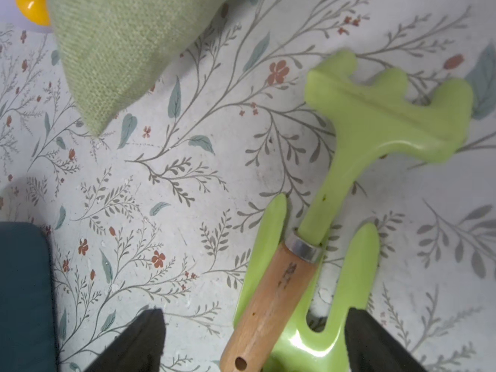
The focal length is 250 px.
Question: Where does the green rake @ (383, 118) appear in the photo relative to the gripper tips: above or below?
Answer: above

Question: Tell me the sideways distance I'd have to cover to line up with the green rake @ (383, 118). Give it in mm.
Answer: 59 millimetres to the right

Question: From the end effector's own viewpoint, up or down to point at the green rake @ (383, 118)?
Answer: up

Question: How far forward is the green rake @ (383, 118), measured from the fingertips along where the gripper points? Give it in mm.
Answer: 52 millimetres

